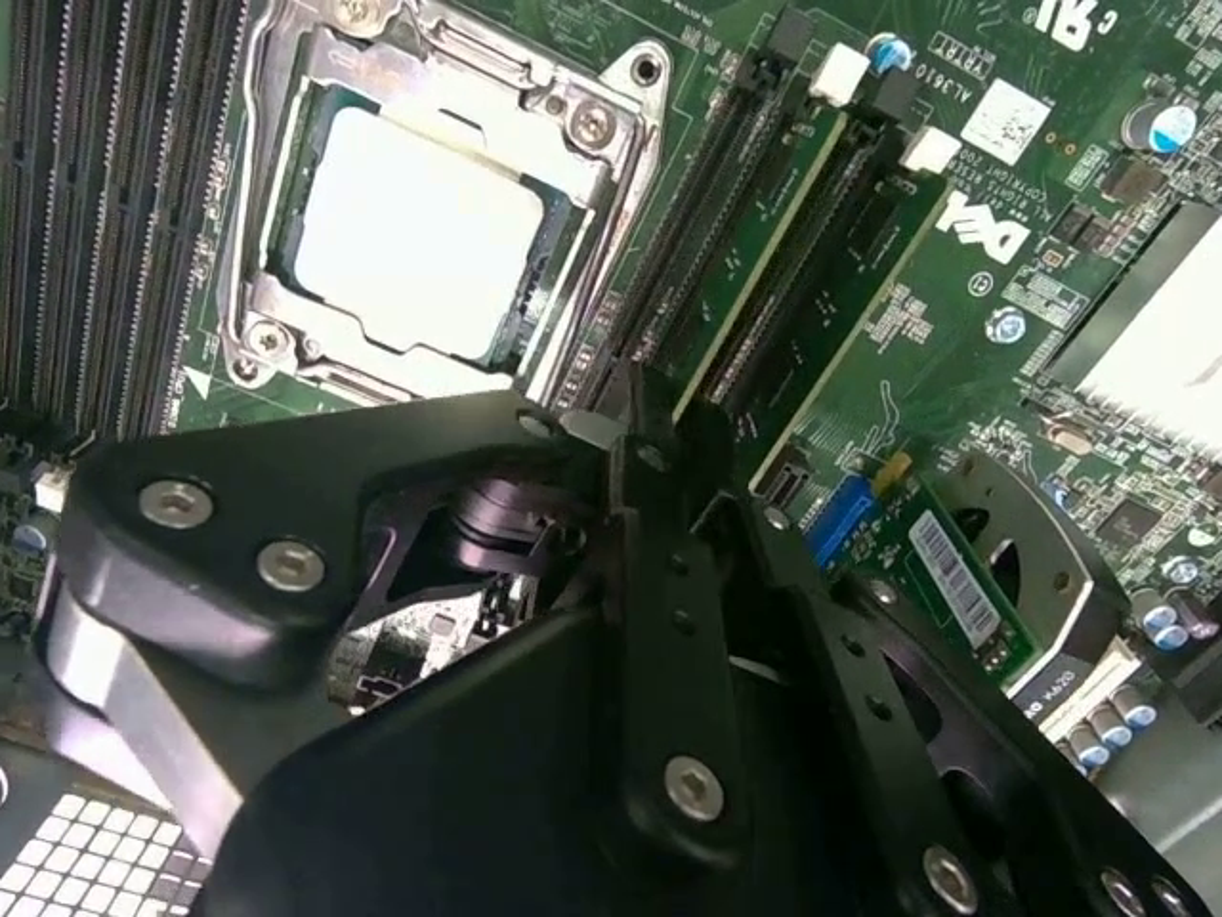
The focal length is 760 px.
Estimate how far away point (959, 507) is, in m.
0.151
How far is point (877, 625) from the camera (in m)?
0.114
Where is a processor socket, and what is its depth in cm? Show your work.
Location: (430, 234)
Opposite edges: (240, 183), (627, 232)
Size in the image = sqrt((627 - 240)^2 + (232 - 183)^2) = 390 px
True size ≈ 7.8 cm
Depth = focal length * true size / size in the image = 760 * 7.8 / 390 = 15.2 cm
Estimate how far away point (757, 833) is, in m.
0.070
